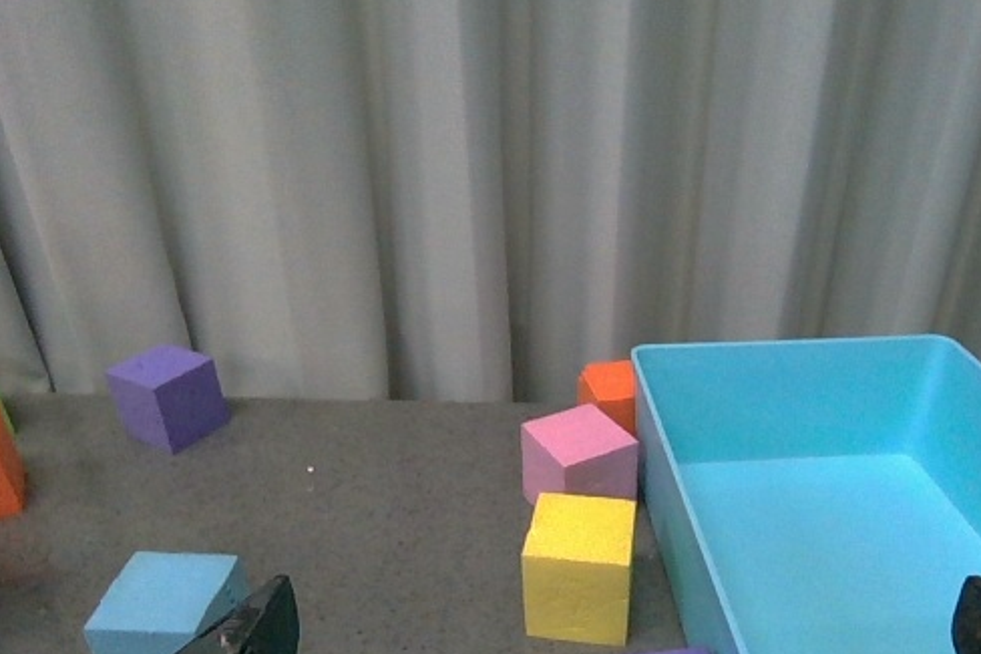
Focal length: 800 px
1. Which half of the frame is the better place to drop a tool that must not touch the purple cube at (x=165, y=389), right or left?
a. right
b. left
a. right
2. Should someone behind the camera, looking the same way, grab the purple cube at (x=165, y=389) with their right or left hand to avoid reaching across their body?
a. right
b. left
b. left
